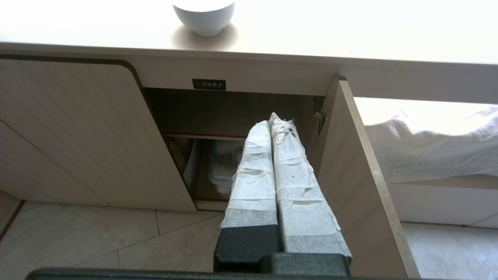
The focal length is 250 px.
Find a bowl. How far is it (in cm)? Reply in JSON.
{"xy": [204, 16], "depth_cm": 39.3}
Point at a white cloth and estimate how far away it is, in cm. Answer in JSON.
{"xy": [433, 137], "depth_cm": 70.3}
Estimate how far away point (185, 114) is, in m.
0.893
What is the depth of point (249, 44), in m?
0.434
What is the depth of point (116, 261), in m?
1.085
